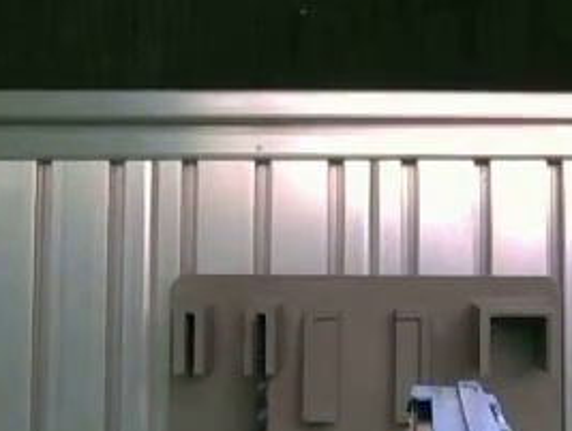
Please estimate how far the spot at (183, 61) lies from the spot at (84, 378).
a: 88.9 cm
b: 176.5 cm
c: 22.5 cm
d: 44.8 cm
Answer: a
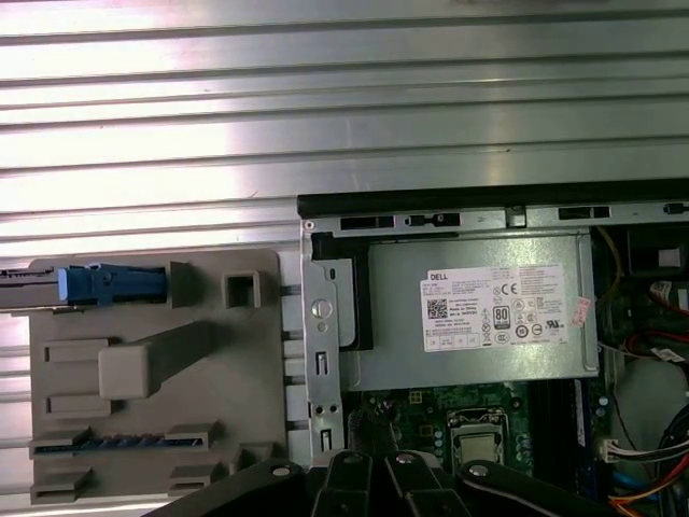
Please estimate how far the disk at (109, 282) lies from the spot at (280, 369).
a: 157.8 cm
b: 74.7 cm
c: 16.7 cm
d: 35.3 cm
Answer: c
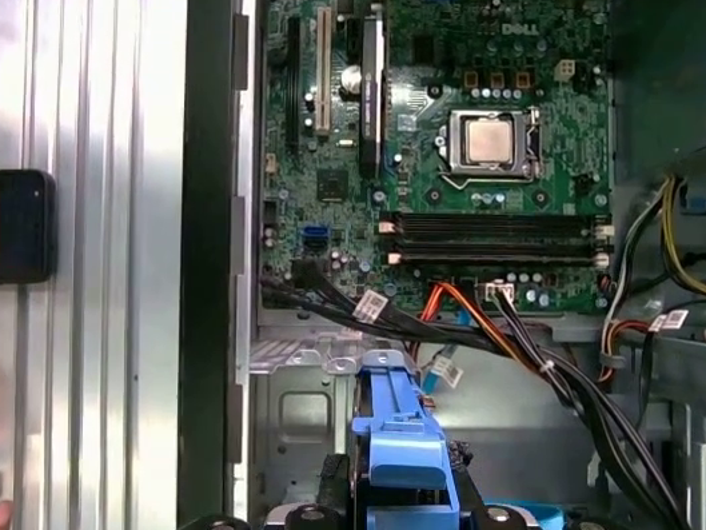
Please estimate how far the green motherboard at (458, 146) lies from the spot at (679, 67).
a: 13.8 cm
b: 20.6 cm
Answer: a
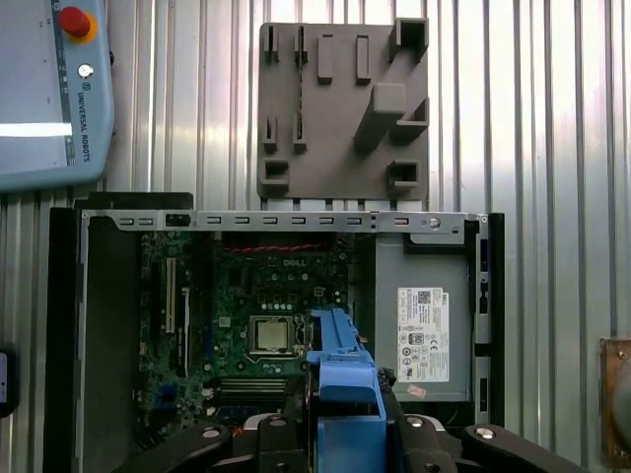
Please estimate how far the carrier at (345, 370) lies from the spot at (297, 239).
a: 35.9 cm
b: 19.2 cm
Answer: b
